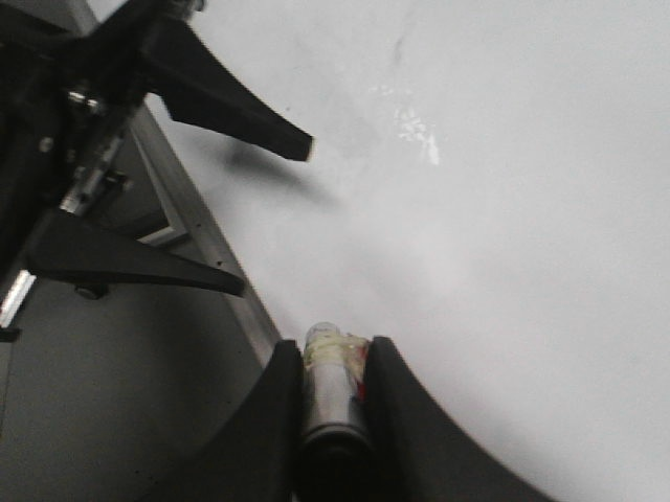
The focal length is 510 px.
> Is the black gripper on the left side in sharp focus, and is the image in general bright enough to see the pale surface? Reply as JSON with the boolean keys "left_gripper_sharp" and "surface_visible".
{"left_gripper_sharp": false, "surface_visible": true}
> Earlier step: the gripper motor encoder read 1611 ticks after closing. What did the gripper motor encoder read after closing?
1611 ticks
> What's the depth of the marker barrel at (336, 392) in this frame? I need it in centimetres. Leave out the unit.
9.6
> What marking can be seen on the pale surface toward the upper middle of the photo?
There is a small cluster of bright white speckles on it.
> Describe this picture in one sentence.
A black two-fingered gripper reaches in from the left over a pale tabletop, while dark fingers at the bottom hold a slim whitish cylindrical object.
